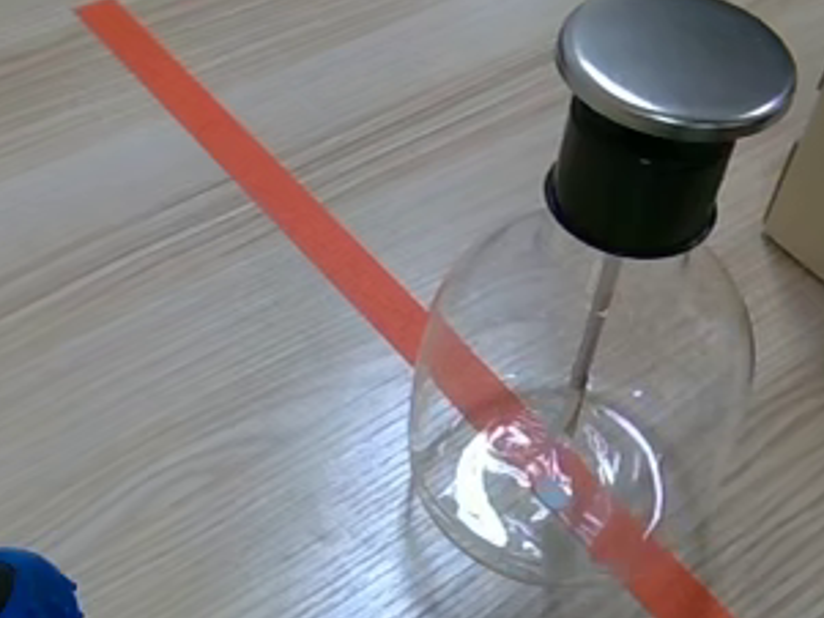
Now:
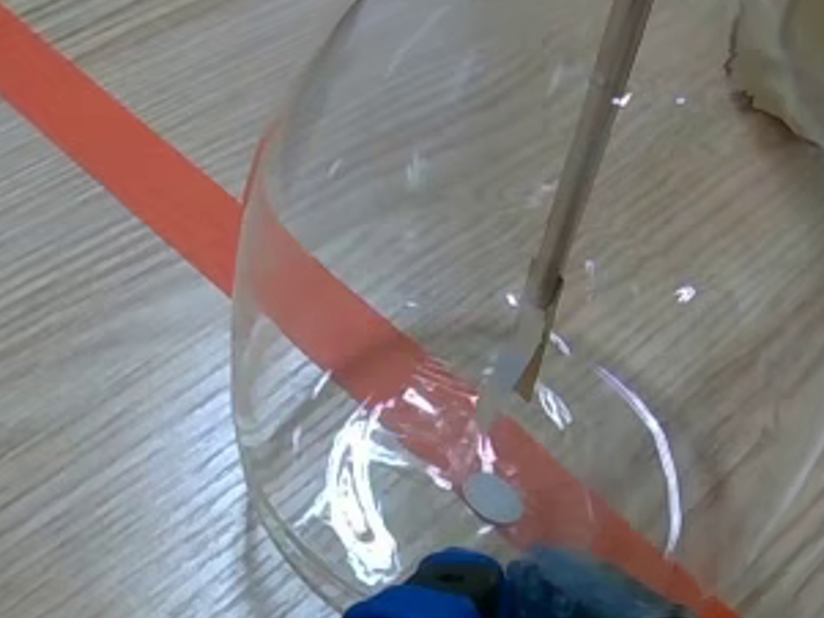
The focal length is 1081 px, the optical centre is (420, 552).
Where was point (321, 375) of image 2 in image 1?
[459, 415]
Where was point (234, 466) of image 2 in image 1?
[404, 462]
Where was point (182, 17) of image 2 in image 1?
[391, 175]
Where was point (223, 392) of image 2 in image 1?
[402, 419]
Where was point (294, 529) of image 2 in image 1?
[437, 500]
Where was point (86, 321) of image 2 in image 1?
[324, 371]
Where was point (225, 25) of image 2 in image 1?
[419, 182]
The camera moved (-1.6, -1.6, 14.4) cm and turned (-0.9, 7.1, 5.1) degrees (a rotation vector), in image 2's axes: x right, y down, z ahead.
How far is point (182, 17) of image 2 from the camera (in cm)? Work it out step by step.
Match in image 1: (391, 175)
Lens distortion: small
With the camera's turn undone = (391, 175) rotated by (0.9, -7.1, -5.1) degrees = (220, 161)
Disparity in y = 161 - 17 = 144 px
Pixels from centre = 161 - 552 = -391 px
Depth = (focal length · move down - pixels from centre · move ahead) / disparity = (1081 · (-1.6) - (-391) · 14.4) / 144 = (-1729.6 - (-5630.4)) / 144 = 3900.8 / 144 = 27.1 cm
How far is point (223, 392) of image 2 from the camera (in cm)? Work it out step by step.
Match in image 1: (402, 419)
Lens distortion: small
With the camera's turn undone = (402, 419) rotated by (0.9, -7.1, -5.1) degrees = (254, 408)
Disparity in x = 254 - 223 = 31 px
Pixels from centre = 254 - 420 = -166 px
Depth = (focal length · move right - pixels from centre · move ahead) / disparity = (1081 · (-1.6) - (-166) · 14.4) / 31 = (-1729.6 - (-2390.4)) / 31 = 660.8 / 31 = 21.3 cm
